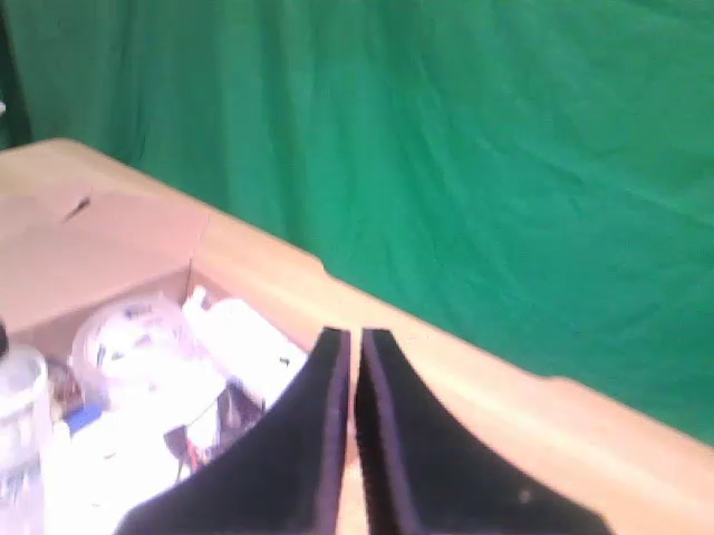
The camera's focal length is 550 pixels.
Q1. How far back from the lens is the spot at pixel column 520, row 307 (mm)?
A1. Roughly 1033 millimeters from the viewpoint.

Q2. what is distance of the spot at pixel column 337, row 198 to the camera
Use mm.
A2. 1156 millimeters, roughly.

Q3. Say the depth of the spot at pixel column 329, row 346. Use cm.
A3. The spot at pixel column 329, row 346 sits about 10.7 centimeters away.

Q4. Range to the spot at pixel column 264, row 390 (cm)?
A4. The spot at pixel column 264, row 390 sits about 48.3 centimeters away.

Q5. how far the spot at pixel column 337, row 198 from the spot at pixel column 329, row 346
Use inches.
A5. About 41.6 inches, straight-line.

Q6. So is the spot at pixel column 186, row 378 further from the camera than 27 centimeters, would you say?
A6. yes

